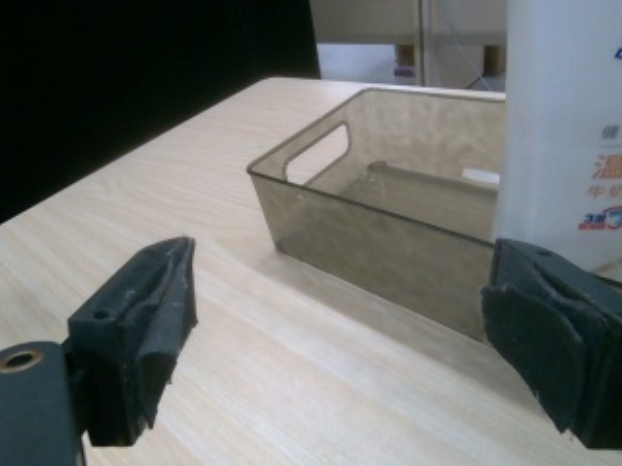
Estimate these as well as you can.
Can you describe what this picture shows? A dark two-jawed gripper is over a pale wood-grain table that holds a see-through brownish container with a handle slot, with a white bottle-like item with printed writing at the right.
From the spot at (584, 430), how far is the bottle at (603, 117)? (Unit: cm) 12
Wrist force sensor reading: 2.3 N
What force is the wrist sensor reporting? 2.3 N
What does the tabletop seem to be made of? It seems to be made of light-coloured wood or a wood-look laminate.
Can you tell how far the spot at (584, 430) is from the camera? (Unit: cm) 7
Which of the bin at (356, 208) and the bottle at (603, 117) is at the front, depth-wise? bottle
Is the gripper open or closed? The gripper is open, with its two jaws well apart.
